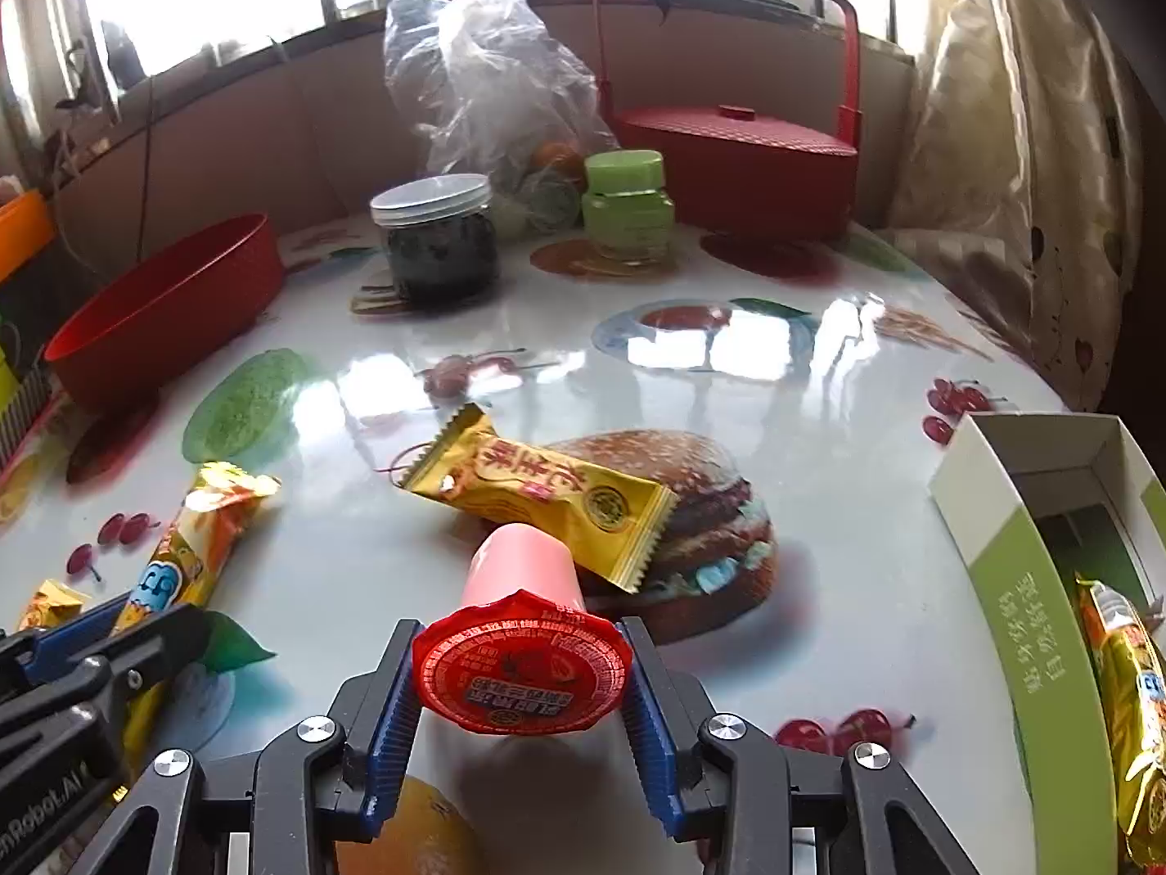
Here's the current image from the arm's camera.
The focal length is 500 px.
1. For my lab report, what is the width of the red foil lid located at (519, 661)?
4.5 cm, roughly.
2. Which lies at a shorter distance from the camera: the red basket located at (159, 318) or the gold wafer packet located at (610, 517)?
The gold wafer packet sits closer.
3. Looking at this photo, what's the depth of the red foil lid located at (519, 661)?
9.9 cm, roughly.
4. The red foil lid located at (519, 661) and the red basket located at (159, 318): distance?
Looks like 29.9 cm.
